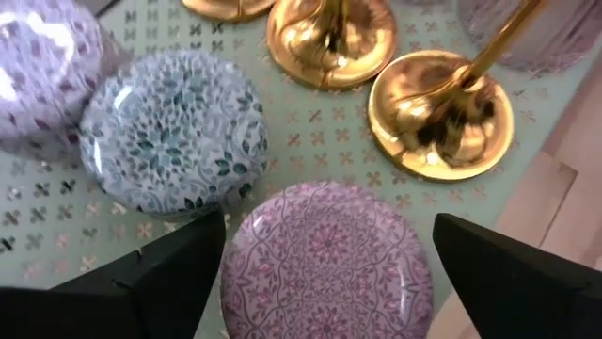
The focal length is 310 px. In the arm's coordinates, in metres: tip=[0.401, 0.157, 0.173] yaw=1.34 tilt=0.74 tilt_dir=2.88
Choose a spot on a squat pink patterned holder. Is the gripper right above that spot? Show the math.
Squat pink patterned holder: pixel (324, 254)
Spot straight below the gripper: (331, 225)
Gap right in the picture ≈ -0.004 m
Gap up in the picture ≈ -0.012 m
Picture right, in the arm's axes = (cos(yaw), sin(yaw)) = (cos(1.34), sin(1.34)) = (0.229, 0.973)
Picture up, in the arm's axes = (-sin(yaw), cos(yaw)) = (-0.973, 0.229)
Move = gap right * picture right + gap up * picture up = -0.004 * (0.229, 0.973) + (-0.012) * (-0.973, 0.229) = (0.011, -0.007) m
Goal = tip + move = (0.401, 0.157) + (0.011, -0.007) = (0.412, 0.150) m
Distance to move = sqrt(0.011^2 + (-0.007)^2) = 0.013 m
Lined up (within 0.02 m)? 0.013 < 0.02, so yes
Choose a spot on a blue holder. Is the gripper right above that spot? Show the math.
Blue holder: pixel (174, 133)
Spot straight below the gripper: (331, 225)
Gap right in the picture ≈ -0.049 m
Gap up in the picture ≈ 0.021 m
Picture right, in the arm's axes = (cos(yaw), sin(yaw)) = (cos(1.34), sin(1.34)) = (0.229, 0.973)
Picture up, in the arm's axes = (-sin(yaw), cos(yaw)) = (-0.973, 0.229)
Move = gap right * picture right + gap up * picture up = -0.049 * (0.229, 0.973) + 0.021 * (-0.973, 0.229) = (-0.032, -0.043) m
Goal = tip + move = (0.401, 0.157) + (-0.032, -0.043) = (0.369, 0.114) m
Distance to move = sqrt((-0.032)^2 + (-0.043)^2) = 0.054 m
Lined up (within 0.02 m)? 0.054 >= 0.02, so no
